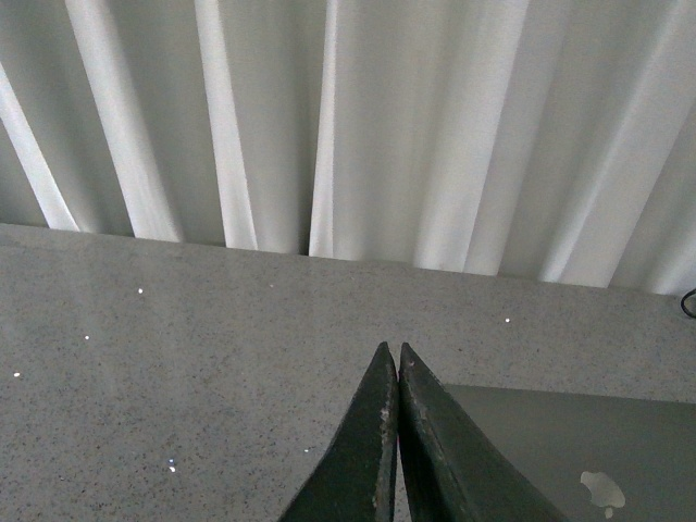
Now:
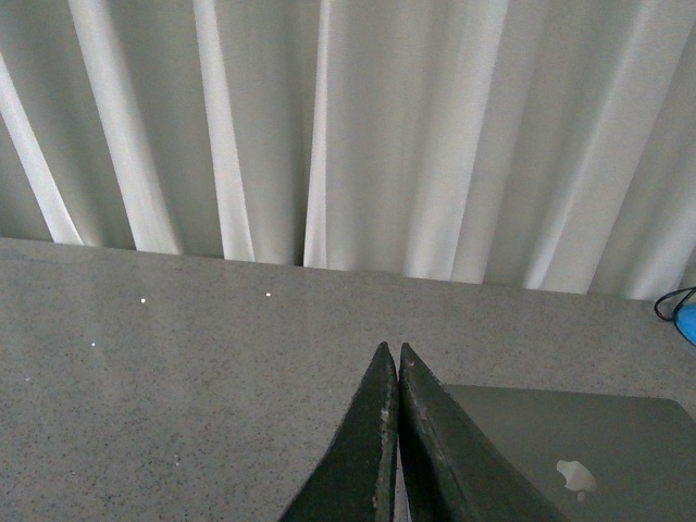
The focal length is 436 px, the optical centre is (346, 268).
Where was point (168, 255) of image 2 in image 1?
[167, 242]
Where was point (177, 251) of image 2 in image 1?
[177, 239]
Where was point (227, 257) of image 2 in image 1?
[229, 245]
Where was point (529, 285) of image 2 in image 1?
[546, 278]
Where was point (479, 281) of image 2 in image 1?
[493, 273]
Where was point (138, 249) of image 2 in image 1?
[137, 236]
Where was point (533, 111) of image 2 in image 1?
[558, 91]
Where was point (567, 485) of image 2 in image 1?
[592, 500]
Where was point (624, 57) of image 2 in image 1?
[664, 30]
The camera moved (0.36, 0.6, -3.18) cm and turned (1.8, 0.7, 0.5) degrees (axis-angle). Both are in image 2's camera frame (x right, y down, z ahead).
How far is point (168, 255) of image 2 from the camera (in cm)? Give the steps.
Match in image 1: (167, 242)
Lens distortion: small
With the camera's turn undone = (167, 242) rotated by (-1.8, -0.7, -0.5) degrees = (161, 257)
Disparity in x = 161 - 168 = -7 px, too small to triangulate
Depth by eye ~ 68.9 cm
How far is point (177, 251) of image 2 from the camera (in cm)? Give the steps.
Match in image 1: (177, 239)
Lens distortion: small
With the camera's turn undone = (177, 239) rotated by (-1.8, -0.7, -0.5) degrees = (171, 254)
Disparity in x = 171 - 177 = -6 px, too small to triangulate
Depth by eye ~ 68.6 cm
